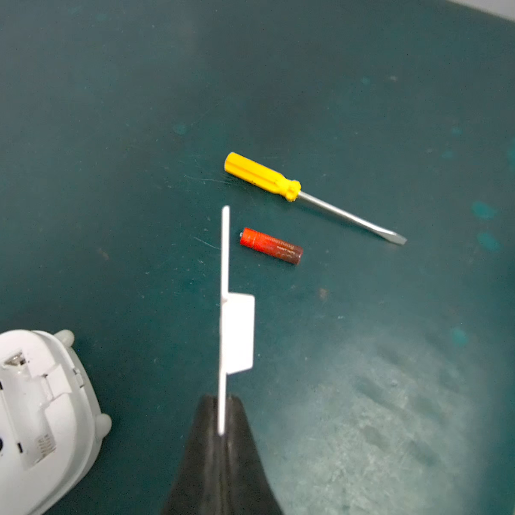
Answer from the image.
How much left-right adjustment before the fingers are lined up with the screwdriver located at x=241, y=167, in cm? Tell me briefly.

Approximately 1.6 centimeters right.

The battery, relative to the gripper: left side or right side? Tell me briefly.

My answer: right.

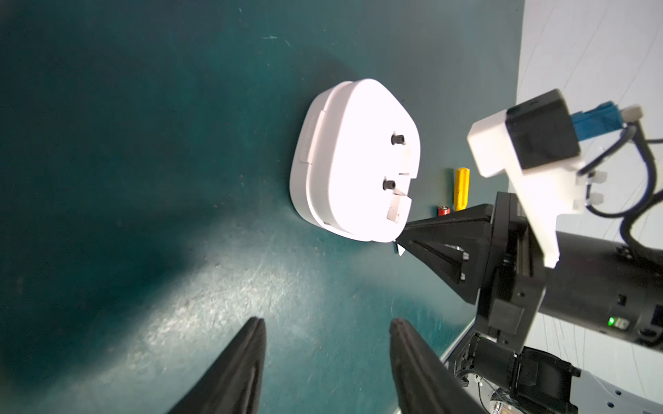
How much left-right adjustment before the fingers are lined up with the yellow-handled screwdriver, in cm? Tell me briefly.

Approximately 18.7 centimeters right.

